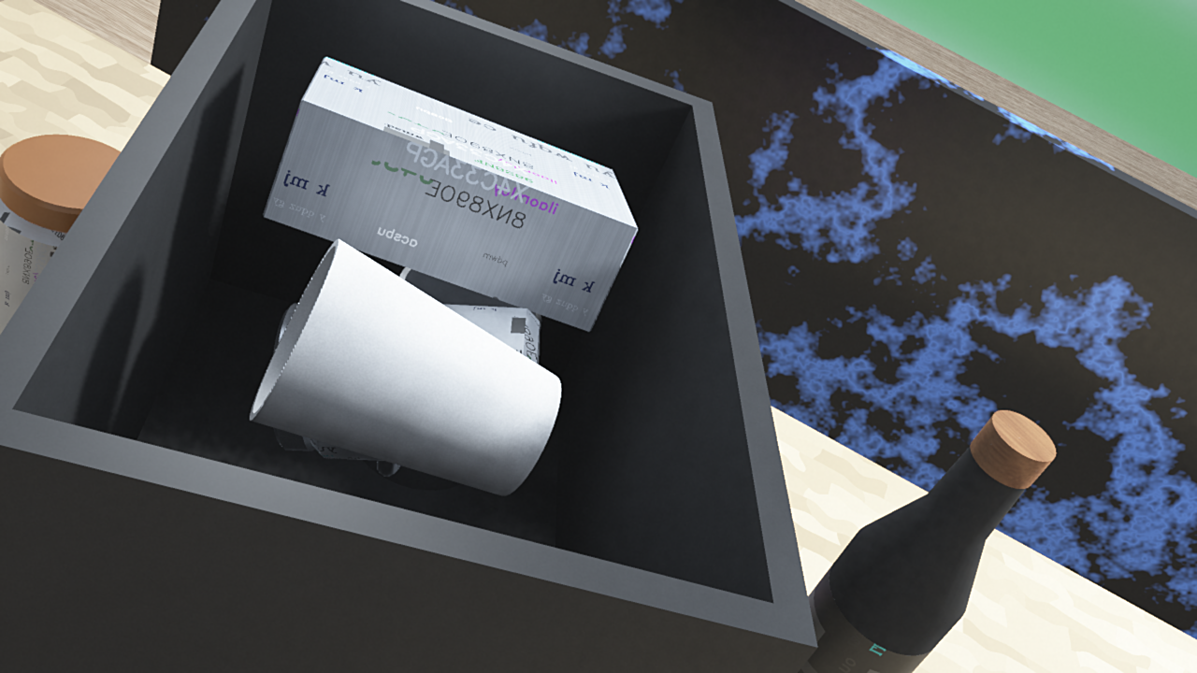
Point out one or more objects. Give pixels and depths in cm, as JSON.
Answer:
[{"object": "box", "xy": [452, 196], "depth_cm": 51.2}]

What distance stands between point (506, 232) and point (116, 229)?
0.18 m

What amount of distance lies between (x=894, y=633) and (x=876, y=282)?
512 millimetres

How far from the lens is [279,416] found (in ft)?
1.40

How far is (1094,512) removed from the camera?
1.02 meters

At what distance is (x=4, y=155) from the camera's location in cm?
53.8

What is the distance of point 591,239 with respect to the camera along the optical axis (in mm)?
528

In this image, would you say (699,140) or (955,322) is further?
(955,322)

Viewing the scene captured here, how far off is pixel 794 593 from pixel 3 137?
62.6 cm

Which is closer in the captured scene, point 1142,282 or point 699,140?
point 699,140

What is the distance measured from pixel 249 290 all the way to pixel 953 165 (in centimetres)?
55.1

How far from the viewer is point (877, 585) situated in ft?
1.70

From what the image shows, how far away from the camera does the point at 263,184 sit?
0.68 m

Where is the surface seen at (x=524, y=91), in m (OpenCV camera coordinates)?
(-0.042, -0.137, 0.641)

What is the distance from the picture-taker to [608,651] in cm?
36.1

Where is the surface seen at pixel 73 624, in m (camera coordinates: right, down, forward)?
(-0.160, 0.088, 0.350)

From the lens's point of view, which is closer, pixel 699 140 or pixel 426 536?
pixel 426 536

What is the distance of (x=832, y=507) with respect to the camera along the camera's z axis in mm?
782
